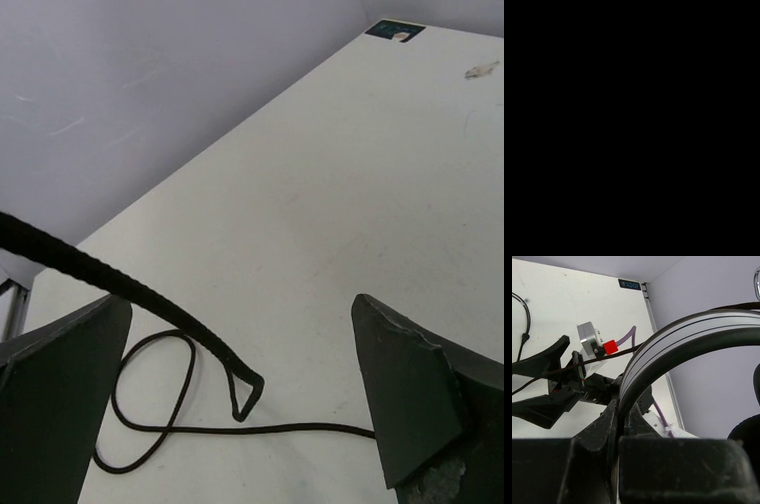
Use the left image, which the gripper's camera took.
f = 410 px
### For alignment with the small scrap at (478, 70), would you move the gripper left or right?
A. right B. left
A. right

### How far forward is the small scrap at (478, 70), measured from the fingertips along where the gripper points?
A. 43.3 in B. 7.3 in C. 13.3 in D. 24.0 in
C. 13.3 in

